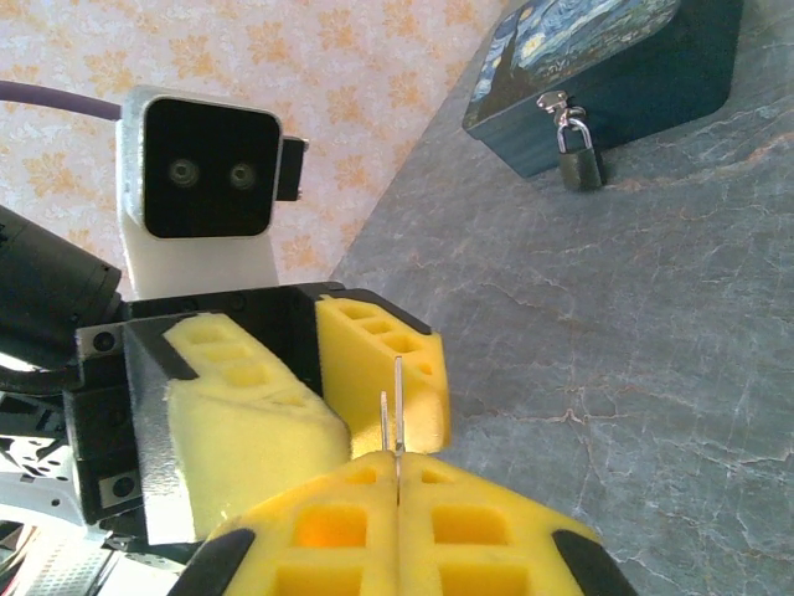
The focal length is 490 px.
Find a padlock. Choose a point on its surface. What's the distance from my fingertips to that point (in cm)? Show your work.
Where the fingertips would meet: at (403, 476), depth: about 9.3 cm
Padlock: at (579, 167), depth: about 34.5 cm
Ahead = object depth - fingertip depth = 34.5 - 9.3 = 25.2 cm
Right of the fingertips: about 12.7 cm
Down from the fingertips: about -12.6 cm
Distance = sqrt(ahead^2 + right^2 + down^2) = sqrt(25.2^2 + 12.7^2 + (-12.6)^2) = 30.9 cm
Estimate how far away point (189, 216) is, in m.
0.16
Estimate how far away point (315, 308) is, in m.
0.16
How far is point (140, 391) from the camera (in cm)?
11.8
